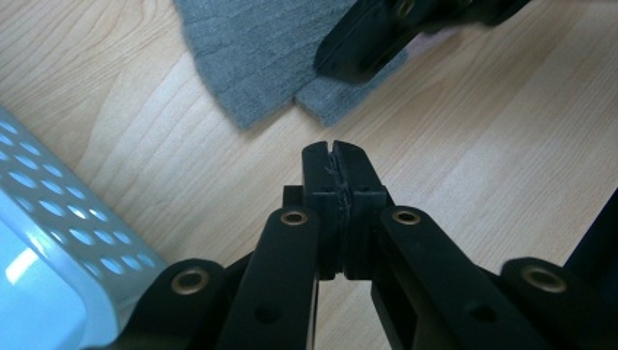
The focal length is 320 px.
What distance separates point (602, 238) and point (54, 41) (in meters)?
0.336

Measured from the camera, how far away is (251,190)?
0.172 m

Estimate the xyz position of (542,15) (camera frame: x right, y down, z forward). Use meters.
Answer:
(0.155, -0.106, 0.208)

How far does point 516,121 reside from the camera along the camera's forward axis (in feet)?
0.632

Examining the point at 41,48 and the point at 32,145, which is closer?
the point at 32,145

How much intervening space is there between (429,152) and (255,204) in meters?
0.104

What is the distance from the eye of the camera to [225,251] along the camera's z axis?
165 millimetres

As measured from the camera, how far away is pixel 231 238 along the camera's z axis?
16.7 centimetres

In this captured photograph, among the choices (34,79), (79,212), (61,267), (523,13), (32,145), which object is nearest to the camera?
(61,267)

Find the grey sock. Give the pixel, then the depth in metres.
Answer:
(251, 54), 0.178 metres

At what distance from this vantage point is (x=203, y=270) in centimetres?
6.3

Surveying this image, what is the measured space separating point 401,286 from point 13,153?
0.153m

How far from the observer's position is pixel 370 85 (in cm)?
18.3

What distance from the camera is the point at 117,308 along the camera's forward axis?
0.083m

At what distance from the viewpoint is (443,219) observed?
0.585 feet

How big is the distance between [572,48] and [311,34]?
17.2 cm

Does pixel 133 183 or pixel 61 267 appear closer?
pixel 61 267

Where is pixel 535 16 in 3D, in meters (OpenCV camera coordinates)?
(0.149, -0.105, 0.207)
